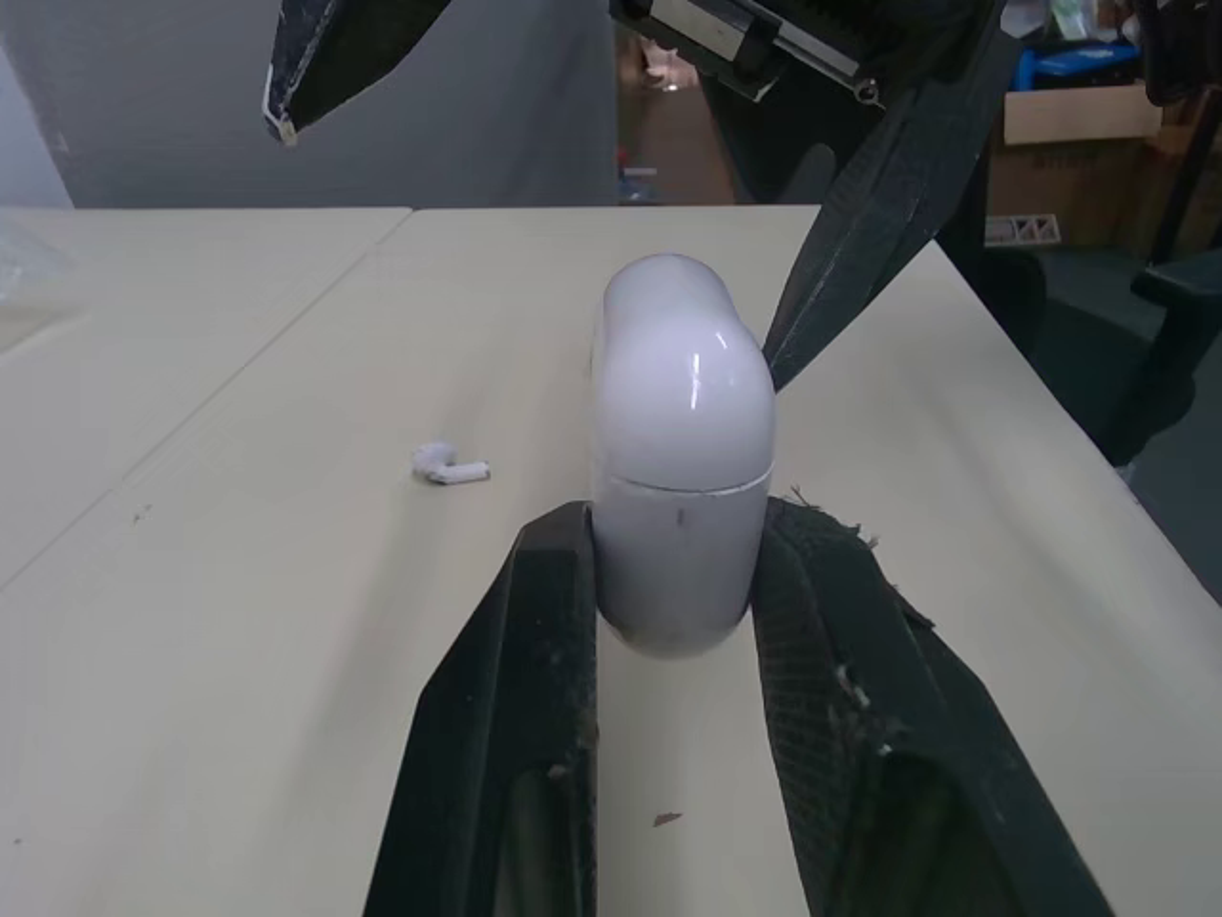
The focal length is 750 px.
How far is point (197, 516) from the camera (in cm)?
27.1
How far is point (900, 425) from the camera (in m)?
0.31
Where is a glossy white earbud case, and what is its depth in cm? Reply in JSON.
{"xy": [682, 459], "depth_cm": 7.5}
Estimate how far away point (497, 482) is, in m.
0.28
